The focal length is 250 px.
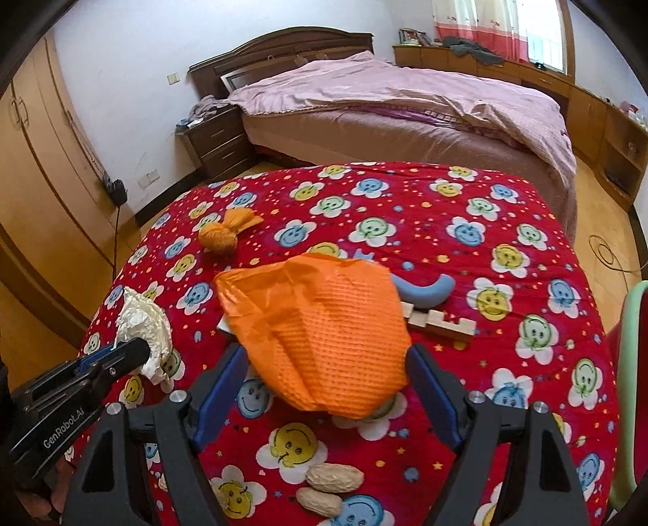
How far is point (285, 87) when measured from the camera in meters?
1.317

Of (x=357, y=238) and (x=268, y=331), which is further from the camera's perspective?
(x=357, y=238)

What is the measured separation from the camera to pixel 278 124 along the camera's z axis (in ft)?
3.880

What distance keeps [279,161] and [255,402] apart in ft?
5.338

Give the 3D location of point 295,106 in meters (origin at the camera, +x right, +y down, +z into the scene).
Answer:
(-0.154, -0.913, 1.057)

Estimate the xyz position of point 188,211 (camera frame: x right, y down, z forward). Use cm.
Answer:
(-20.6, -10.6, 32.3)

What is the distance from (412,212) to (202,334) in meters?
0.218

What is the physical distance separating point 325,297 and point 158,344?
0.118 meters

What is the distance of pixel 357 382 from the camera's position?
0.104m

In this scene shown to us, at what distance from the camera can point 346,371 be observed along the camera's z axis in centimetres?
10.5

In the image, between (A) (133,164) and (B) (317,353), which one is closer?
(B) (317,353)

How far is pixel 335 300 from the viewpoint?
0.130m

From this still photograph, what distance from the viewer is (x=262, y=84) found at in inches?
55.71

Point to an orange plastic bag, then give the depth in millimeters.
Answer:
(319, 336), 117 millimeters

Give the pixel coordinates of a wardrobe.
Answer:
(41, 182)

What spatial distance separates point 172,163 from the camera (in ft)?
5.001

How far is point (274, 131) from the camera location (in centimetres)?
125.5

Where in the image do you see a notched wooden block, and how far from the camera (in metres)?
(441, 321), 0.141 metres

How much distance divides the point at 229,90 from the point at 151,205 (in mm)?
1100

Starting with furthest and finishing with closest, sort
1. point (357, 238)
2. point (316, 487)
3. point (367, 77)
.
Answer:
point (367, 77)
point (357, 238)
point (316, 487)
